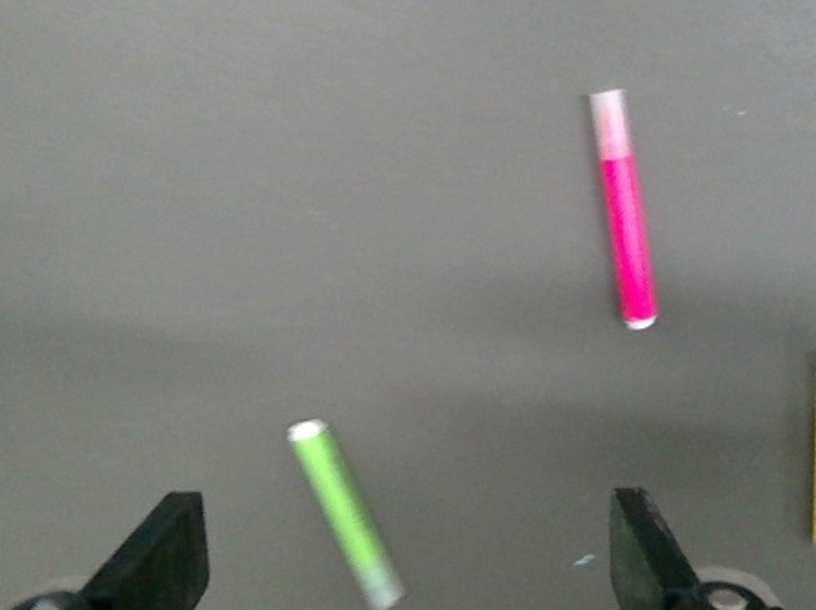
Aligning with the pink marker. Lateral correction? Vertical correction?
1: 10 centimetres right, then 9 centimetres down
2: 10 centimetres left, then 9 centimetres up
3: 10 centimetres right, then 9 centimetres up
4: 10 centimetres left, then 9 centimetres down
3
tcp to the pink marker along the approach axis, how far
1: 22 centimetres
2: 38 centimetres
1
